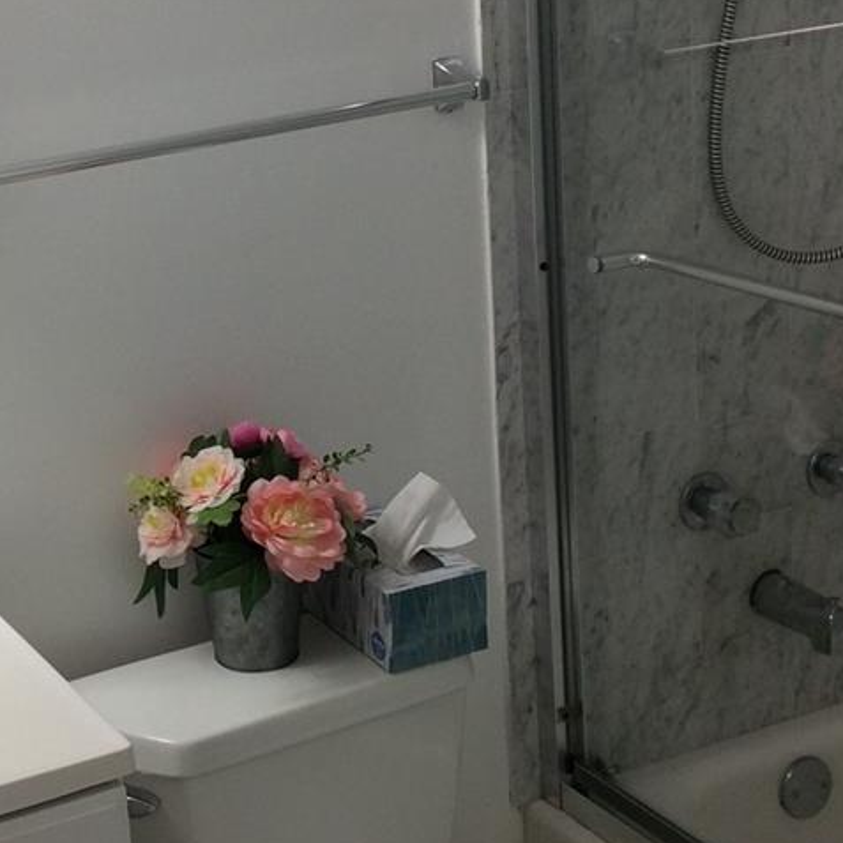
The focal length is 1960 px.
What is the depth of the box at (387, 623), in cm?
217.9
